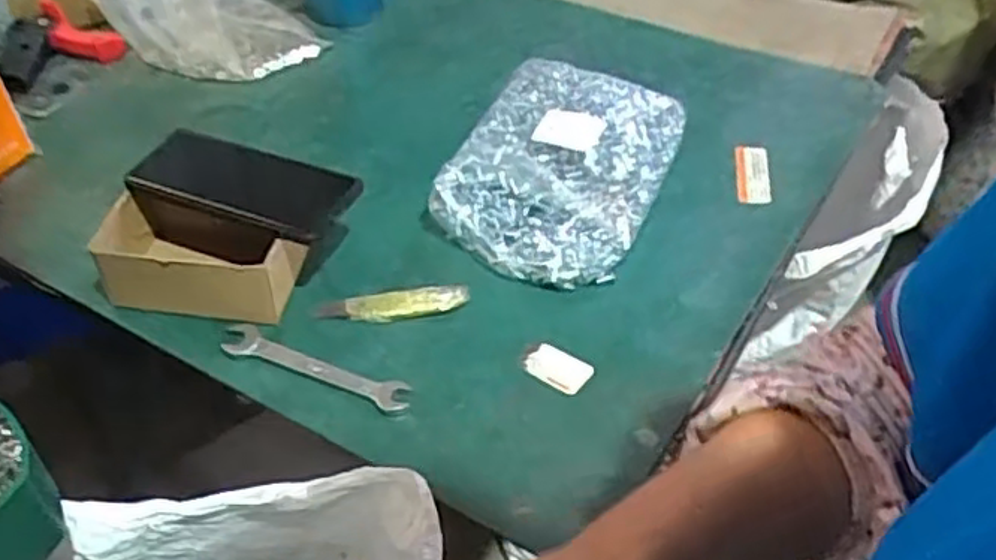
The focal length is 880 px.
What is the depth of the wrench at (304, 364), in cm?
58.5
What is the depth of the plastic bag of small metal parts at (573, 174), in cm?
71.1
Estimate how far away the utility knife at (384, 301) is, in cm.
63.5
